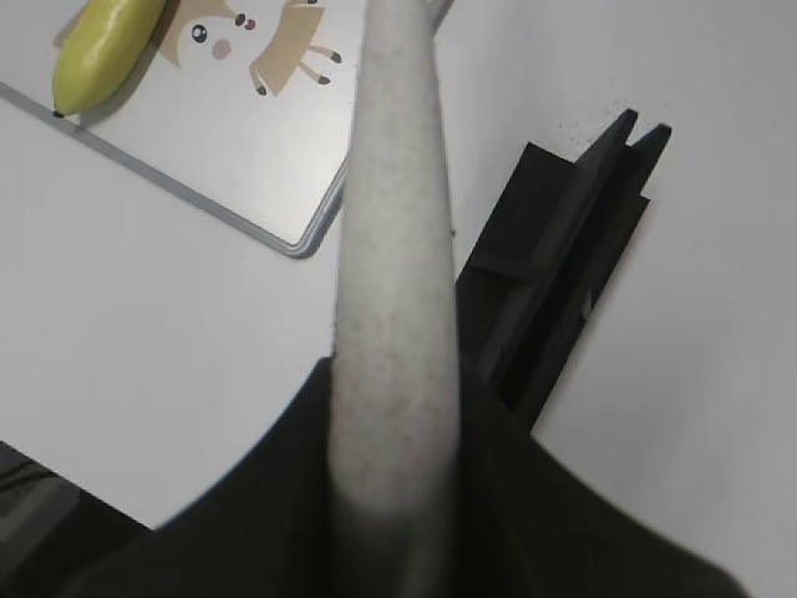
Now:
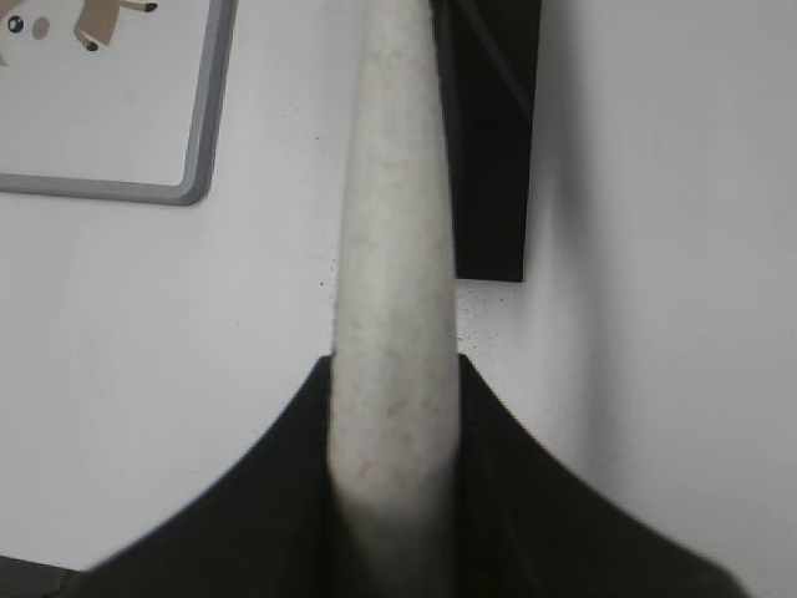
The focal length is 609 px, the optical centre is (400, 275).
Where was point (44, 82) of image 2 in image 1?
[209, 101]
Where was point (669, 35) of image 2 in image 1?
[716, 301]
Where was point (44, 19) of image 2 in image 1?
[226, 42]
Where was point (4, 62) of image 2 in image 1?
[177, 63]
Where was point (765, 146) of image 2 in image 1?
[743, 416]
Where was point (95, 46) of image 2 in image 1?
[264, 91]
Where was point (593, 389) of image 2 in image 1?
hidden
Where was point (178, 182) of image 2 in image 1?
[295, 242]
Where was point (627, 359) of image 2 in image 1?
hidden
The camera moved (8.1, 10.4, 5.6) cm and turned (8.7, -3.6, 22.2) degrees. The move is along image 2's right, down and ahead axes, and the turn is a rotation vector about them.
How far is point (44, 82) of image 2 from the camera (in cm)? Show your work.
Match in image 1: (209, 101)
Lens distortion: small
Corrected for the turn = (209, 101) rotated by (-8.7, 3.6, -22.2) degrees = (221, 271)
Parallax in y = 271 - 82 = 189 px
Pixels from centre = 271 - 275 = -4 px
Depth = (focal length * move down - pixels from centre * move ahead) / parallax = (609 * 10.4 - (-4) * 5.6) / 189 = (6333.6 - (-22.4)) / 189 = 6356 / 189 = 33.6 cm
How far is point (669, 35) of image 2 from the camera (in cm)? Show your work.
Match in image 1: (716, 301)
Lens distortion: small
Corrected for the turn = (716, 301) rotated by (-8.7, 3.6, -22.2) degrees = (770, 260)
Parallax in y = 260 - 35 = 225 px
Pixels from centre = 260 - 275 = -15 px
Depth = (focal length * move down - pixels from centre * move ahead) / parallax = (609 * 10.4 - (-15) * 5.6) / 225 = (6333.6 - (-84)) / 225 = 6417.6 / 225 = 28.5 cm
